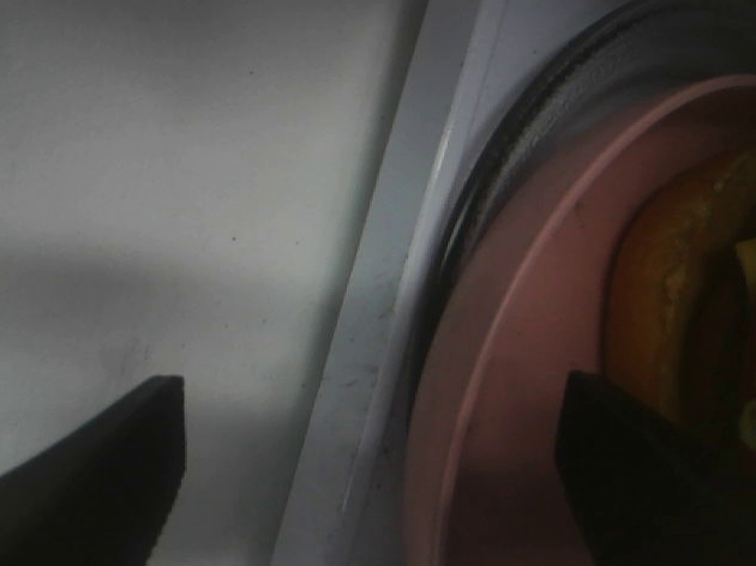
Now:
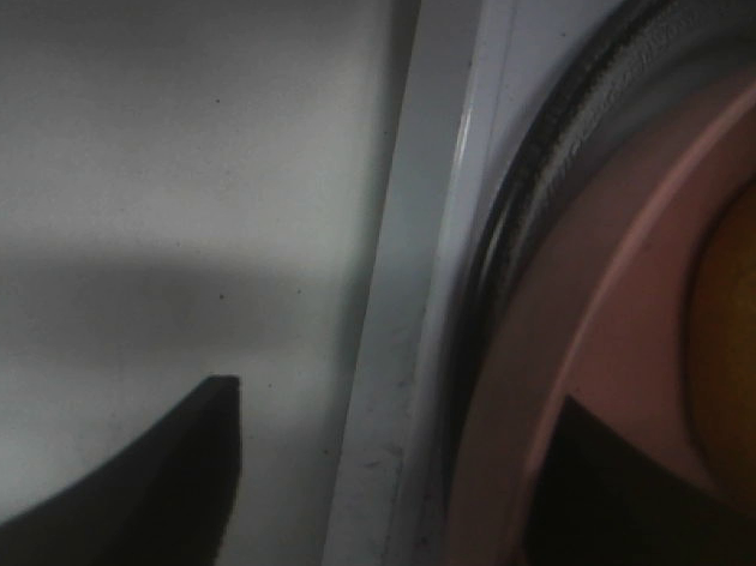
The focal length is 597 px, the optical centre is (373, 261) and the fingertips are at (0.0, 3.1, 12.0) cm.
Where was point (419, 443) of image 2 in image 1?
[392, 365]
